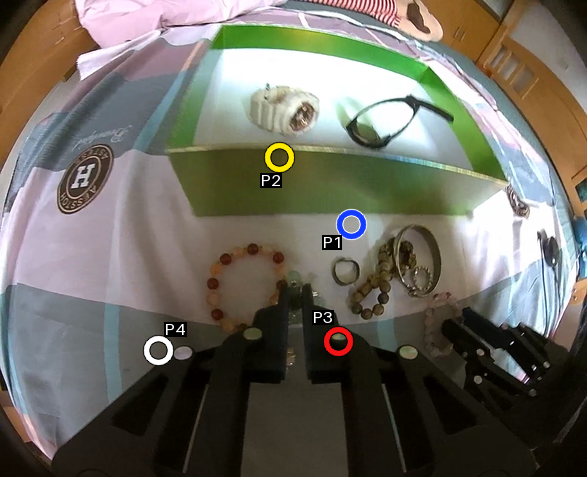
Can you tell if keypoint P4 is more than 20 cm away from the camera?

no

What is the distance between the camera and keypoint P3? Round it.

7 cm

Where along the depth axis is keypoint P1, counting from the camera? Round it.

17 cm

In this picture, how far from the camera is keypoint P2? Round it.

10 cm

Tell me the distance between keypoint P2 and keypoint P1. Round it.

9 cm

